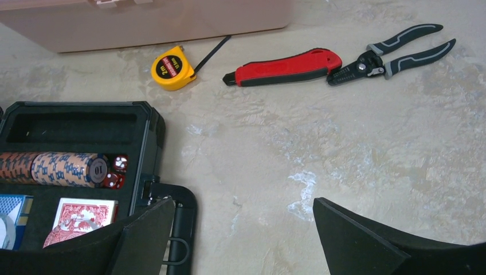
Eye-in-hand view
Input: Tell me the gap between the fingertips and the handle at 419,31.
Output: 0.359 m
